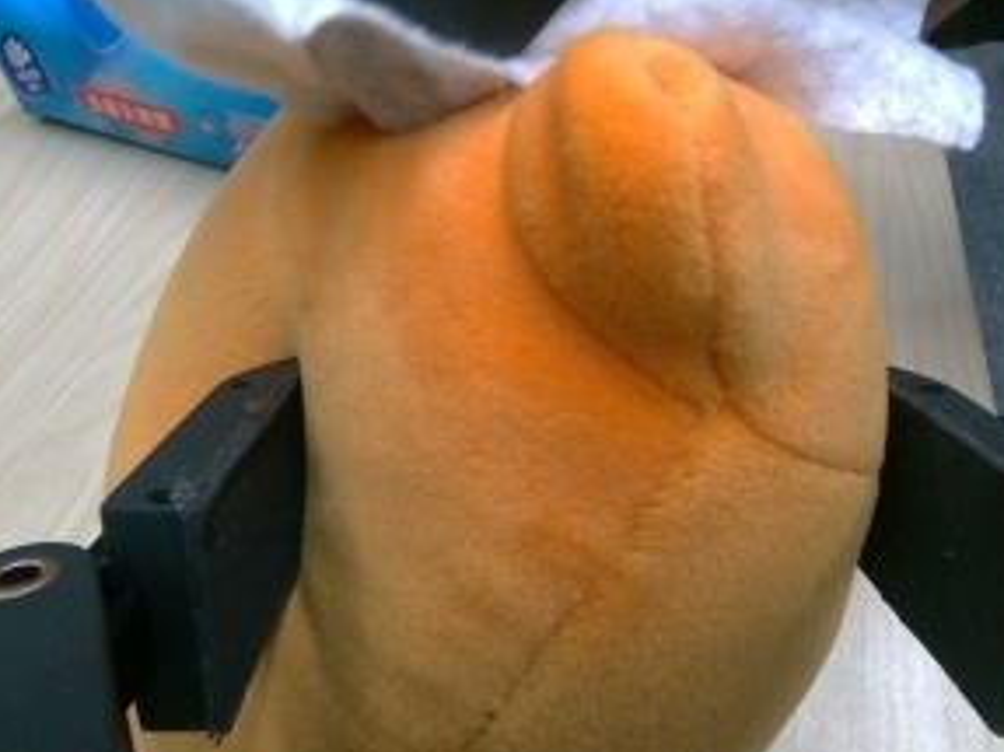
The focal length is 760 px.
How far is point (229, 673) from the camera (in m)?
0.070
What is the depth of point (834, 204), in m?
0.074
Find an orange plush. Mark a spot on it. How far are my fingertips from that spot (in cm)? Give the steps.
Where the fingertips would meet: pixel (571, 407), depth ≈ 11.4 cm
Orange plush: pixel (554, 278), depth ≈ 7.0 cm
Forward = object depth - fingertip depth = 7.0 - 11.4 = -4.4 cm
Right of the fingertips ≈ -0.5 cm
Down from the fingertips ≈ -1.5 cm
Total distance = sqrt(forward^2 + right^2 + down^2) = sqrt((-4.4)^2 + (-0.5)^2 + (-1.5)^2) = 4.7 cm
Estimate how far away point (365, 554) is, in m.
0.078
